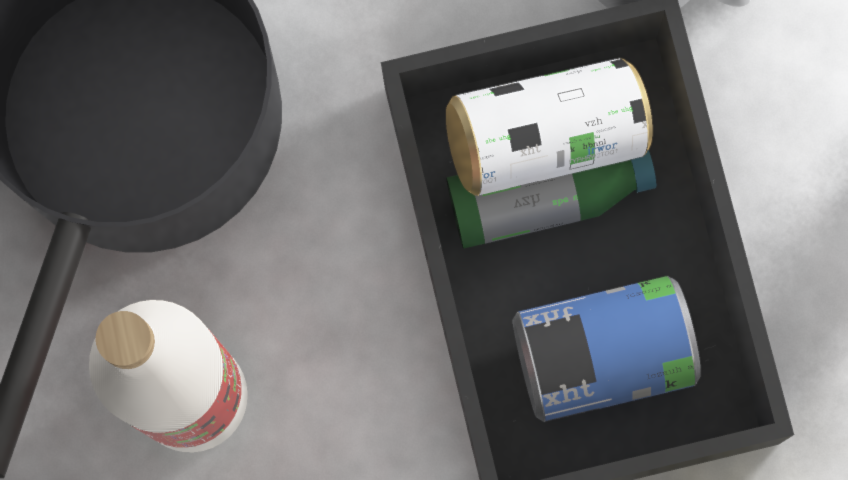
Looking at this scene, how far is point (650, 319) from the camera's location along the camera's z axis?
4.742 ft

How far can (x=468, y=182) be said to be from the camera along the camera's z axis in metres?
1.451

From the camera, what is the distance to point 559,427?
150.8 cm

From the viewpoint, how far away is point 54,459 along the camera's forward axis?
1514 millimetres

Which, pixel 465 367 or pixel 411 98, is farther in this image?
pixel 411 98

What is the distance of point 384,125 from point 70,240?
0.810 feet

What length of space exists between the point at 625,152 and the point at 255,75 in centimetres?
27.1

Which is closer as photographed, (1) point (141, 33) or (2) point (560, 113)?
(2) point (560, 113)

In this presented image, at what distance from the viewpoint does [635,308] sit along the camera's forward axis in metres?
1.450

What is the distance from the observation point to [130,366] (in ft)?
4.028

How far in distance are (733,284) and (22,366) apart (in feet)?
1.506

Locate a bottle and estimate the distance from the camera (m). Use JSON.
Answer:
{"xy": [167, 376], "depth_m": 1.292}

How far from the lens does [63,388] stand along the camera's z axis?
1.523m

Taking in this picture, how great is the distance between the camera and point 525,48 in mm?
1494

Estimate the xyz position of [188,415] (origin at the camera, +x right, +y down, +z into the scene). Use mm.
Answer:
(-139, 104, 1331)

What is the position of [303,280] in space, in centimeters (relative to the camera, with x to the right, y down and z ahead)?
(-8.2, 2.8, 153.2)

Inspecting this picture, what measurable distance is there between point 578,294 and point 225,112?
0.273m
